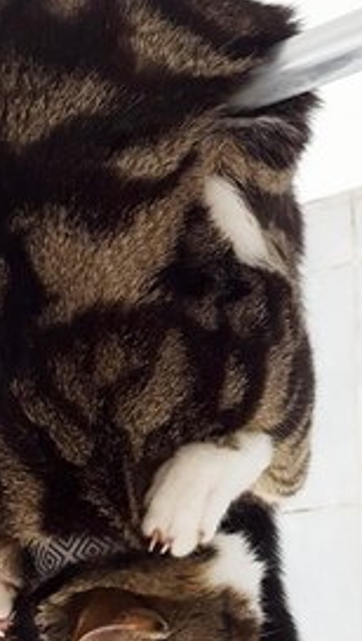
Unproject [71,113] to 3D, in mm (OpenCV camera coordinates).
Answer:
(-55, -103, 571)

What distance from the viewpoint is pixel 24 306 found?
22.0 inches

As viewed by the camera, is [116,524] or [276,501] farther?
[276,501]

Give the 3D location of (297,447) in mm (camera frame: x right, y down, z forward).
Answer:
(71, 78, 701)

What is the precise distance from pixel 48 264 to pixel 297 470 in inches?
10.1

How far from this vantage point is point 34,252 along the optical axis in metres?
0.56

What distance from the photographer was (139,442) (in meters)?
0.58

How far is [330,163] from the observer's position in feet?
3.90

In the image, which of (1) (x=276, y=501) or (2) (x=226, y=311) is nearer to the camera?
(2) (x=226, y=311)

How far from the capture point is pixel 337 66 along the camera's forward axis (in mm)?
574

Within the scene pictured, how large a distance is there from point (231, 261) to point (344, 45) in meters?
0.12

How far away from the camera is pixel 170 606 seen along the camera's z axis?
650 millimetres

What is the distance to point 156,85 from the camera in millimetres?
583

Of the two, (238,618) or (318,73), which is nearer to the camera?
(318,73)

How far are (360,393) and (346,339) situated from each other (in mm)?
64

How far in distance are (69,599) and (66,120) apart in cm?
26

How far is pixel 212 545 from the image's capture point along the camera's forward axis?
68 cm

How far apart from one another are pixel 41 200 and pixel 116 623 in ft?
0.69

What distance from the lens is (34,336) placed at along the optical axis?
0.56m

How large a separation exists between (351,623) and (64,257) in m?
0.67

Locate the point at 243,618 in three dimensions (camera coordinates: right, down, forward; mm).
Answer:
(38, 180, 690)
